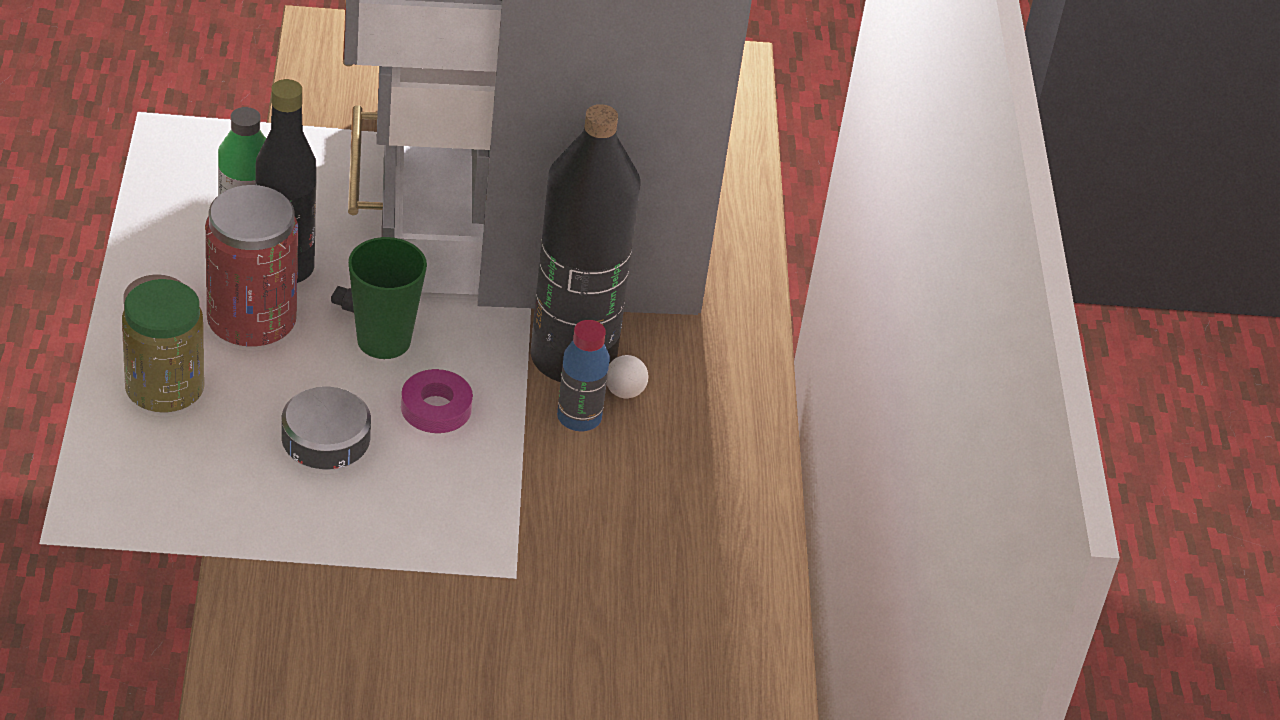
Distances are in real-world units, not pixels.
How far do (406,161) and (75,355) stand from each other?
0.903 meters

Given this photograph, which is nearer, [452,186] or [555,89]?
[555,89]

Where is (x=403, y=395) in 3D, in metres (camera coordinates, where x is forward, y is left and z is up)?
(2.575, 0.230, -0.035)

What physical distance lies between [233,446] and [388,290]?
21.1cm

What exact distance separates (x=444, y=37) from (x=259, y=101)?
1.553 meters

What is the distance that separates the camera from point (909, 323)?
8.588ft

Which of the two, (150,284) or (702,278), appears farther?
(702,278)

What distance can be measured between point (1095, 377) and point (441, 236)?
1.371 m

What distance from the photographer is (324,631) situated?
2.381 m

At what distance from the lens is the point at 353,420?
8.276 ft

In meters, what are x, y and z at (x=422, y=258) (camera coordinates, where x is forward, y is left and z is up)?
(2.592, 0.213, 0.099)

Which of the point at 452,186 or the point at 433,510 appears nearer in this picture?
the point at 433,510

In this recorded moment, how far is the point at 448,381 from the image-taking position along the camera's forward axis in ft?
8.515

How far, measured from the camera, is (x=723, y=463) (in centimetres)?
258.1

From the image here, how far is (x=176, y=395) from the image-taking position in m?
2.533

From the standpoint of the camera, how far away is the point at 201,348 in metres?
2.527

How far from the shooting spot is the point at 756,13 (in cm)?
426.0
